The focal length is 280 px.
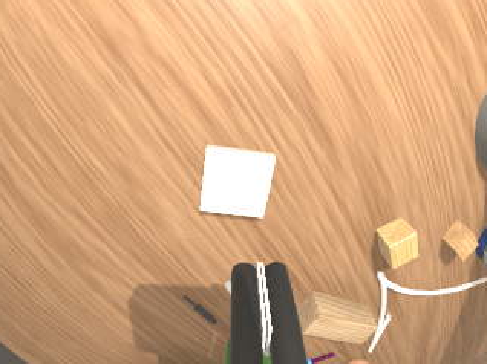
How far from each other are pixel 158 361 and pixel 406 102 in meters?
0.382

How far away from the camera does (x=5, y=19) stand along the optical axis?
14.1 cm

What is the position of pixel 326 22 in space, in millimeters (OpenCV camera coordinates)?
(57, -110, 164)

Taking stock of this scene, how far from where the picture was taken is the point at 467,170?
8.13 inches

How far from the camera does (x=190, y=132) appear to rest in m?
0.189

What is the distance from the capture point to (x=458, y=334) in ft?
1.016

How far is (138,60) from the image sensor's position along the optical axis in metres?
0.168

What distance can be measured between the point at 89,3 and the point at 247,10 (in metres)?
0.110

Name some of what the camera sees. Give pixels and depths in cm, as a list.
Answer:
- block (397, 242): 19.8 cm
- tile (236, 181): 19.4 cm
- plug (203, 311): 24.4 cm

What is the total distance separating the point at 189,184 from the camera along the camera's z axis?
0.203 metres

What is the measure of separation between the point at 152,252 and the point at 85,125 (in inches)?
4.68

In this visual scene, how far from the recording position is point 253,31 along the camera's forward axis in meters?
0.166

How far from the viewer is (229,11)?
0.525 feet

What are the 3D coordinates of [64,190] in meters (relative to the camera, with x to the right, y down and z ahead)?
(-0.147, 0.003, 0.199)
